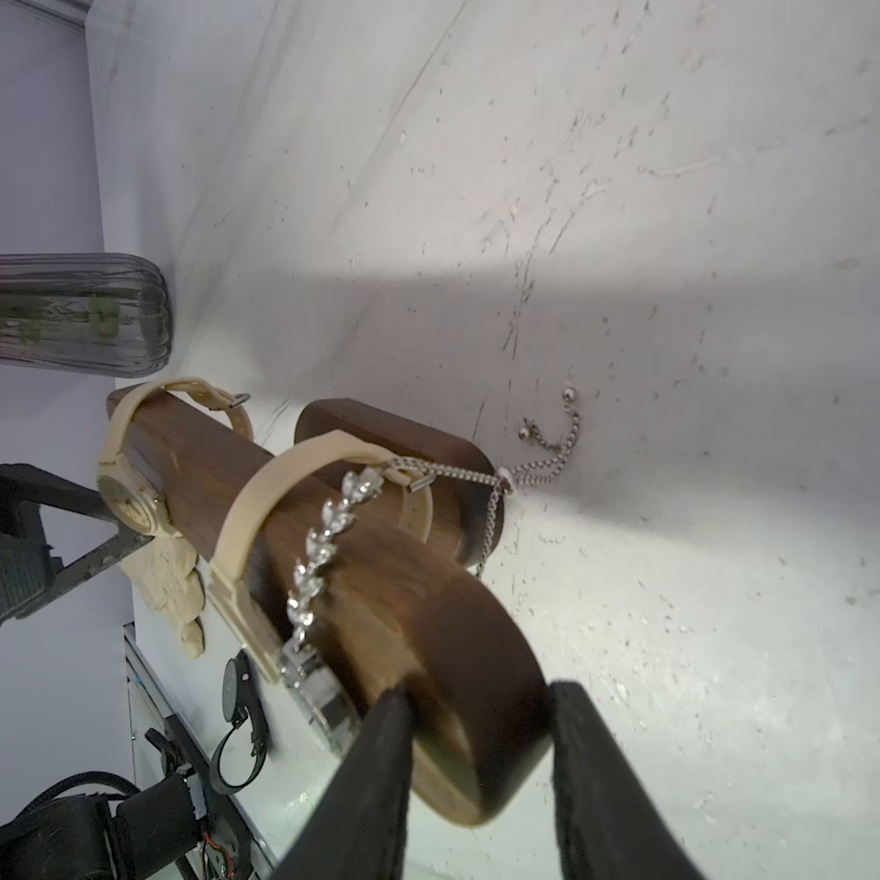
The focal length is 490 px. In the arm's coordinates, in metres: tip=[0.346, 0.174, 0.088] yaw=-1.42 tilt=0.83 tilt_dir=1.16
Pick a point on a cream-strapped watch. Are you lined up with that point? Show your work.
Cream-strapped watch: at (129, 489)
Where the gripper would land, going straight down: (479, 711)
Gap right in the picture ≈ -0.184 m
Gap up in the picture ≈ 0.020 m
Picture right, in the arm's axes = (cos(yaw), sin(yaw)) = (cos(-1.42), sin(-1.42)) = (0.150, -0.989)
Picture up, in the arm's axes = (-sin(yaw), cos(yaw)) = (0.989, 0.150)
Move = gap right × picture right + gap up × picture up = -0.184 × (0.150, -0.989) + 0.020 × (0.989, 0.150) = (-0.008, 0.185) m
Target = tip + move = (0.346, 0.174) + (-0.008, 0.185) = (0.338, 0.359) m
Distance to move = √((-0.008)² + 0.185²) = 0.185 m
Lined up (within 0.02 m)? 0.185 ≥ 0.02, so no
